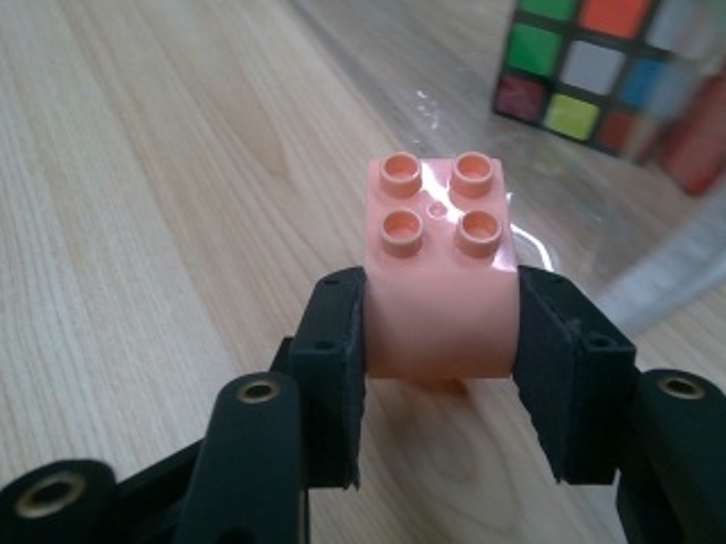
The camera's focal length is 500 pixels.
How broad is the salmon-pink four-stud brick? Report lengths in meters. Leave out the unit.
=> 0.026
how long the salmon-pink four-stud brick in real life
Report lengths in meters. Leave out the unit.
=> 0.043
